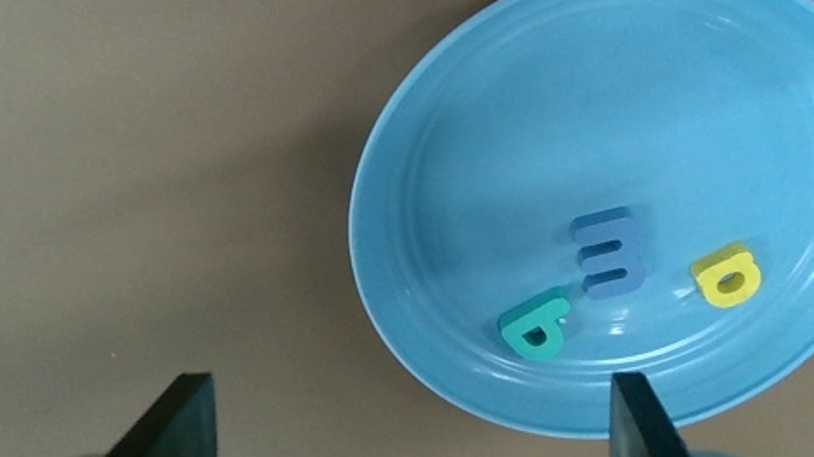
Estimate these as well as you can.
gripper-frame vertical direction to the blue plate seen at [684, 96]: Up
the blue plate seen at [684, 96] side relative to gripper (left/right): Right
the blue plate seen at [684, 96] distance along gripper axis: 0.08 meters
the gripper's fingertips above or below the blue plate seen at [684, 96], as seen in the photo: Below
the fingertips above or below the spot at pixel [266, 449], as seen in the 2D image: Above
